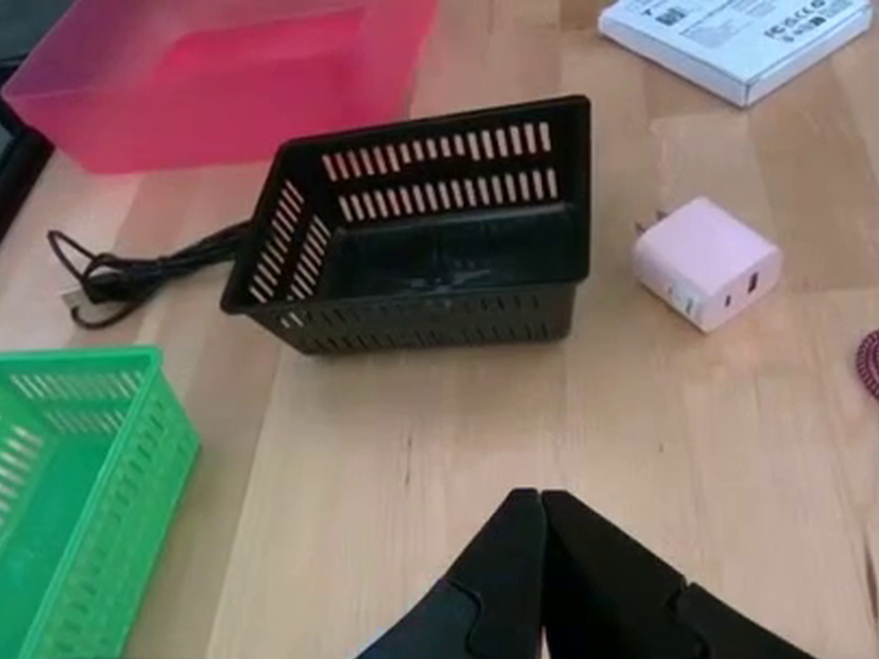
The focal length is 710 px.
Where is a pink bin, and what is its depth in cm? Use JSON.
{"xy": [164, 83], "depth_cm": 40.6}
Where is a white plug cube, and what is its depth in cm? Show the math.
Position in the image: (710, 264)
Opposite edges: (655, 224), (756, 301)
Apparent size = √((756 − 655)² + (301 − 224)²) = 127 px
Actual size ≈ 5.2 cm
Depth = focal length × actual size ÷ apparent size = 710 × 5.2 ÷ 127 = 29.1 cm
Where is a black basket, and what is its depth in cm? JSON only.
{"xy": [418, 242], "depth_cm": 36.3}
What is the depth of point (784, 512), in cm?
24.4
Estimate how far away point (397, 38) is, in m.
0.421
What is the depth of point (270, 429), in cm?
32.3
